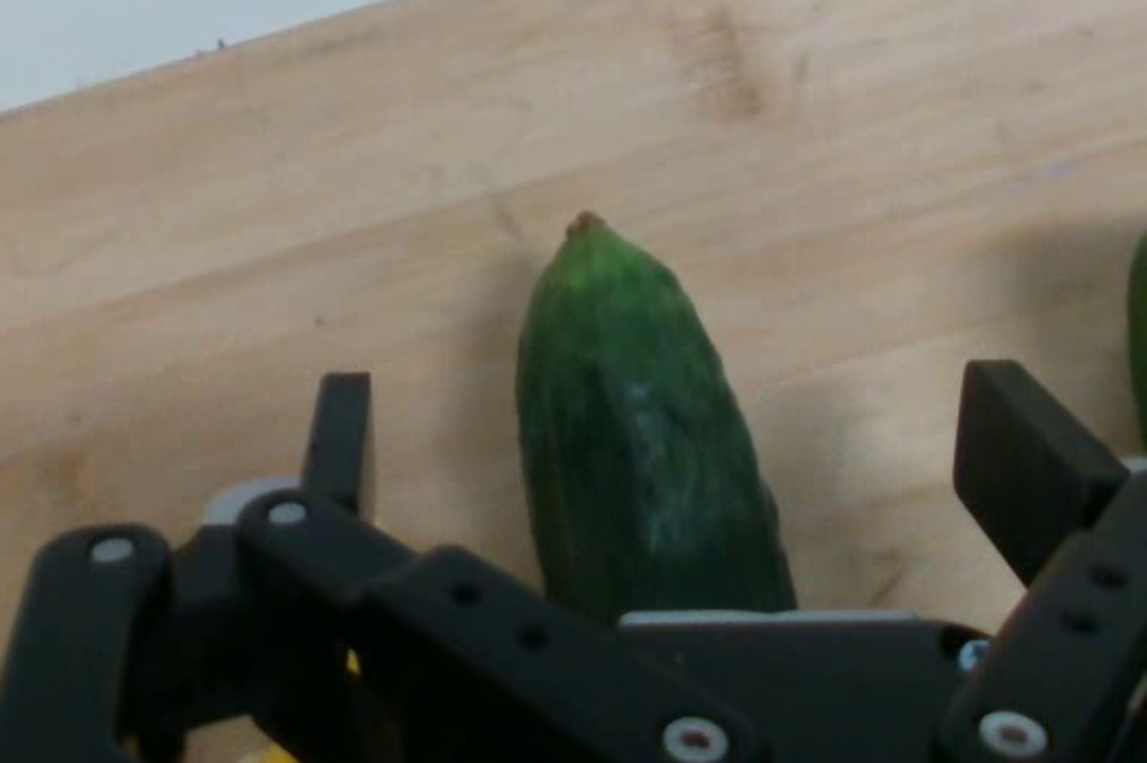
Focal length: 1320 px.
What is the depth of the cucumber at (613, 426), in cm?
20.8
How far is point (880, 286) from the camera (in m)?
0.240
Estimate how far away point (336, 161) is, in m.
0.259
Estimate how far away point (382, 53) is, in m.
0.263
